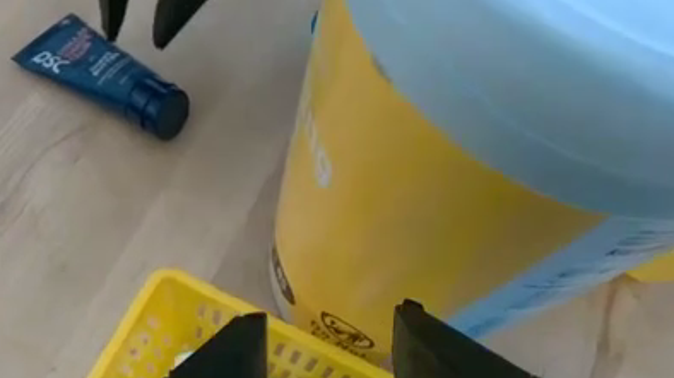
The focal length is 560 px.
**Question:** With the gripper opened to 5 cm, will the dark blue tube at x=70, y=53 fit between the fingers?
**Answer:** yep

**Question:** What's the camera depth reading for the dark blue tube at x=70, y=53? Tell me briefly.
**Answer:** The dark blue tube at x=70, y=53 sits about 30.6 cm away.

